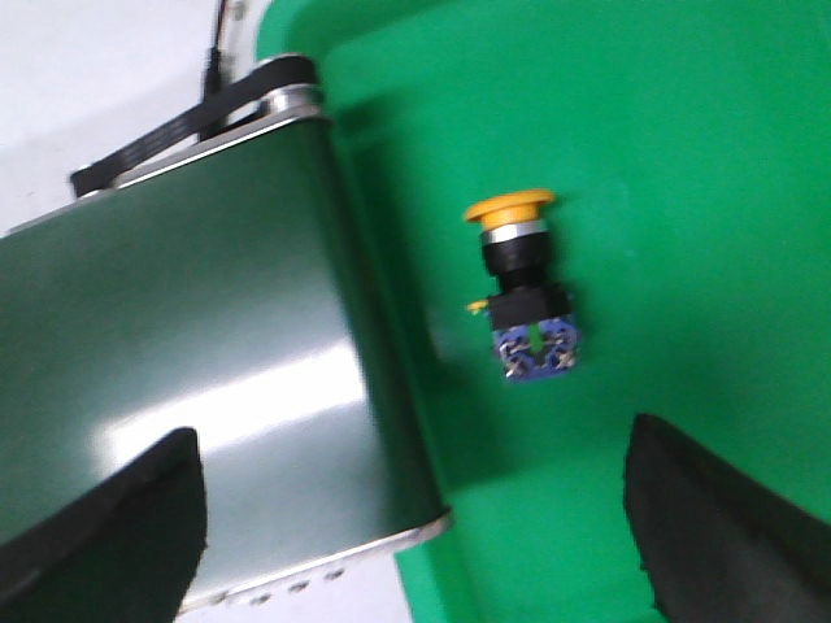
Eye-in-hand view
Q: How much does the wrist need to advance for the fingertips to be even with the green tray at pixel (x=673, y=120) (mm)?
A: 198 millimetres more.
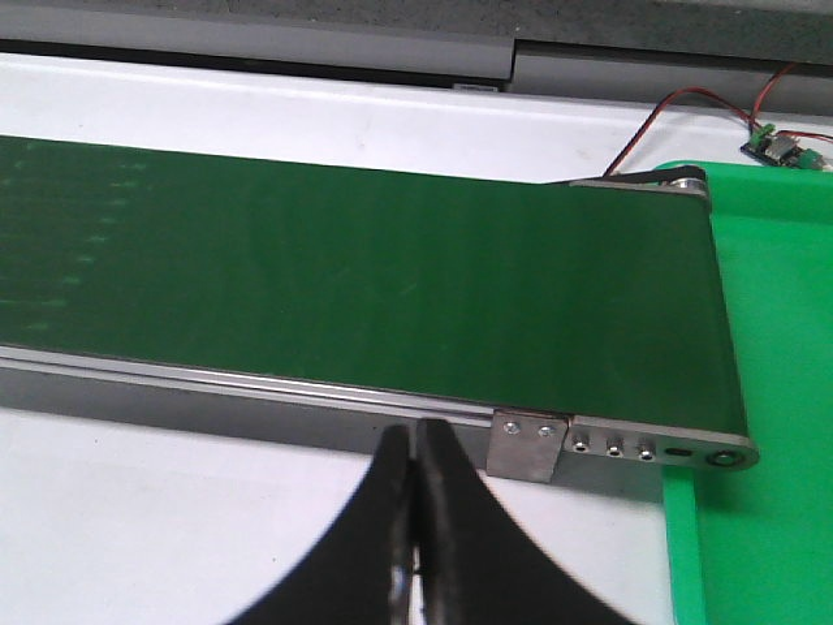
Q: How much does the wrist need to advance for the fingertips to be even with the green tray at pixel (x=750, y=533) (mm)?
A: 156 millimetres more.
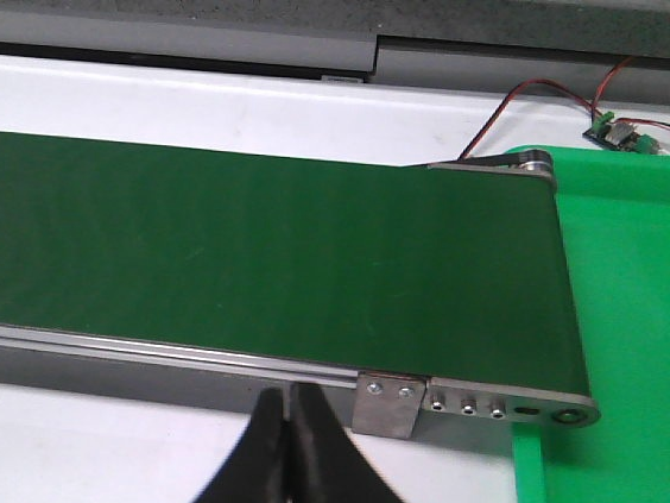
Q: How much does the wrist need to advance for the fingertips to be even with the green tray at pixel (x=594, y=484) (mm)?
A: 157 millimetres more.
